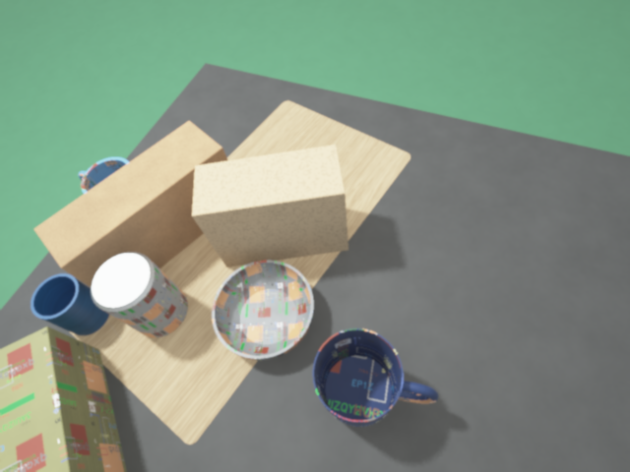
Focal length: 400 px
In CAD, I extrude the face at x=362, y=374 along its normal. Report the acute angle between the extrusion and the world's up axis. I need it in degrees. 0
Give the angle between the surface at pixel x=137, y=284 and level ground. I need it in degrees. 0
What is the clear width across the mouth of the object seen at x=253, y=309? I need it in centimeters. 12.1
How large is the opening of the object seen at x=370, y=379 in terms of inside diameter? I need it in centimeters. 8.5
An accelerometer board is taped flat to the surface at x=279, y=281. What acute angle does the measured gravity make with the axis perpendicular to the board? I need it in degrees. 39
